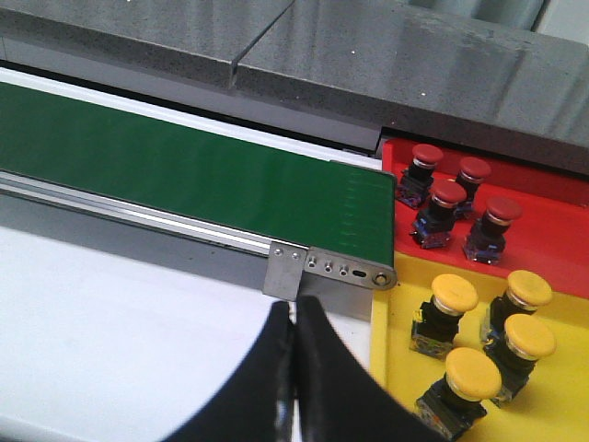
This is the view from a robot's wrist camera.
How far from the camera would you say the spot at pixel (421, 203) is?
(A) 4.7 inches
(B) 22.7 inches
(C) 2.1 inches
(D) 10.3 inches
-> B
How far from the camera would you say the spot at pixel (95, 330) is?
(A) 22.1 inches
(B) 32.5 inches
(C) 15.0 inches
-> C
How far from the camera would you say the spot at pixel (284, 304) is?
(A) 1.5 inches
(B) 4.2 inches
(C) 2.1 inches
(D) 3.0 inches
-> B
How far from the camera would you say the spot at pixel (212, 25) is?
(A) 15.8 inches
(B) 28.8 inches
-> B
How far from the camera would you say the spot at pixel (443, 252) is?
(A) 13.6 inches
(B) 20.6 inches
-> B
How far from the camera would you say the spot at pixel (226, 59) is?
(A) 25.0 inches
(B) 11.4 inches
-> A
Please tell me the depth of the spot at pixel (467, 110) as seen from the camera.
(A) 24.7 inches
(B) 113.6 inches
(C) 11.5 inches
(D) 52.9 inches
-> A
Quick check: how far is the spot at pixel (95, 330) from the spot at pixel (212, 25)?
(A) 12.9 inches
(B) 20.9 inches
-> B
